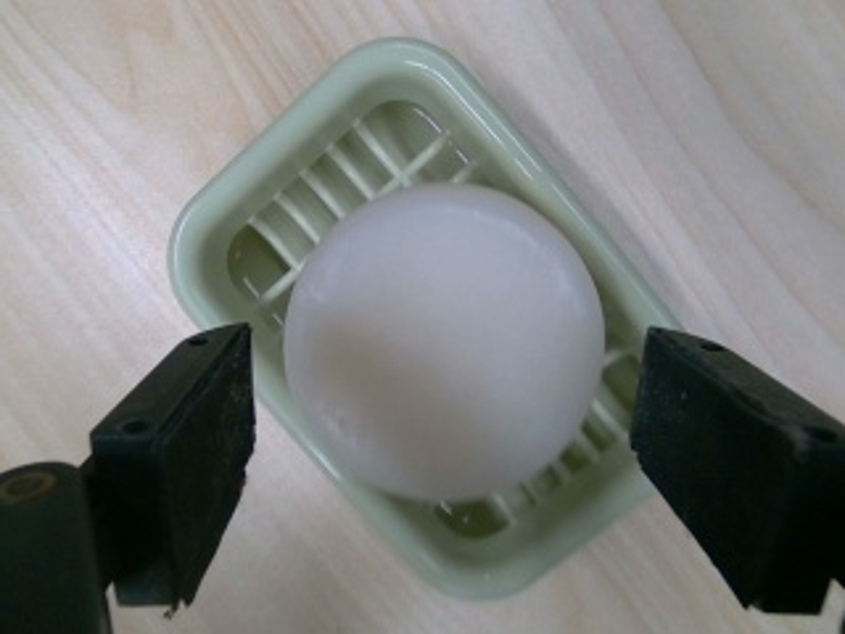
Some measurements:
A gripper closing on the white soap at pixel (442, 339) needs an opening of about 6.3cm.
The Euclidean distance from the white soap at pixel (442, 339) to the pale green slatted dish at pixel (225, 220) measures 6.0cm.
